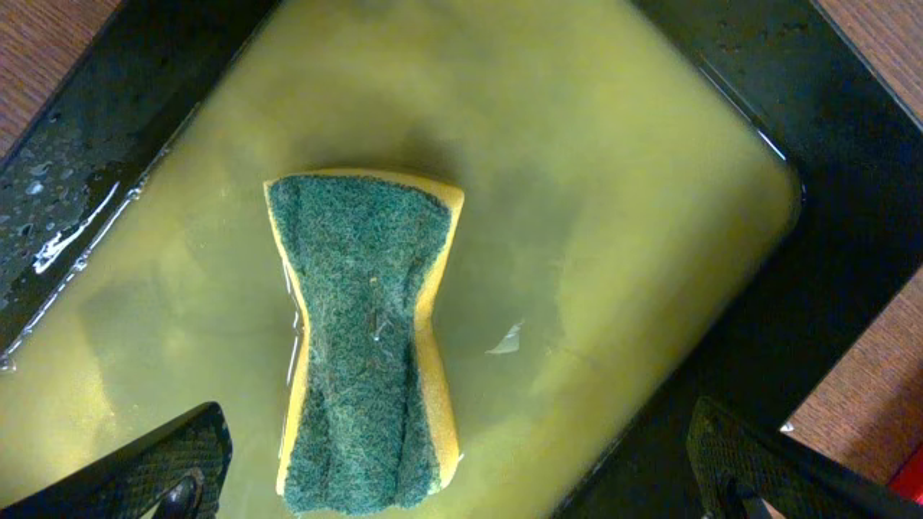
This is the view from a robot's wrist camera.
the dark tray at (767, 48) side-to-side offset from the gripper axis = Right by 0.086 metres
end effector approach offset of the dark tray = 0.071 metres
the green-topped sponge lateral offset from the gripper axis = Left by 0.023 metres
